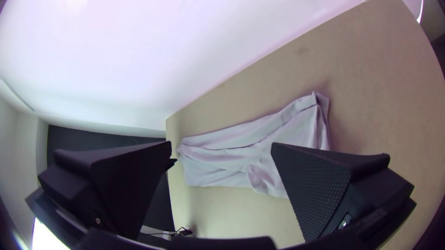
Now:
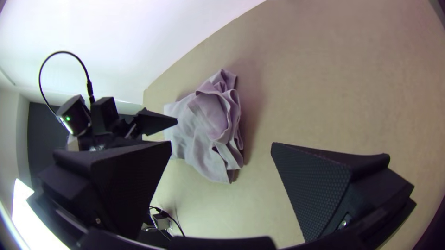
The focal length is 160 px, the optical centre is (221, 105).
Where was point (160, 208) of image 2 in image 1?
[187, 227]
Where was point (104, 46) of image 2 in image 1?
[128, 85]
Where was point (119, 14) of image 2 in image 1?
[142, 62]
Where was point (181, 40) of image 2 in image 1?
[200, 81]
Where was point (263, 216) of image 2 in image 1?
[276, 230]
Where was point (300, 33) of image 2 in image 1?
[304, 87]
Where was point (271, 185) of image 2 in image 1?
[282, 207]
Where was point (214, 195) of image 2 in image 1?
[236, 214]
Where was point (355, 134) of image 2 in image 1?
hidden
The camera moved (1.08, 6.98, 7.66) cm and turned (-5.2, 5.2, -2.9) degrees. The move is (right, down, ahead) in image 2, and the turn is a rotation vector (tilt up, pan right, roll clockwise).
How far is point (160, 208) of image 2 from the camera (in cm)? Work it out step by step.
Match in image 1: (187, 227)
Lens distortion: too large to triangulate
Depth by eye ≈ 61.3 cm
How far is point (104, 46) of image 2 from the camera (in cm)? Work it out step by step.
Match in image 1: (128, 85)
Lens distortion: too large to triangulate
Depth by eye ≈ 43.5 cm
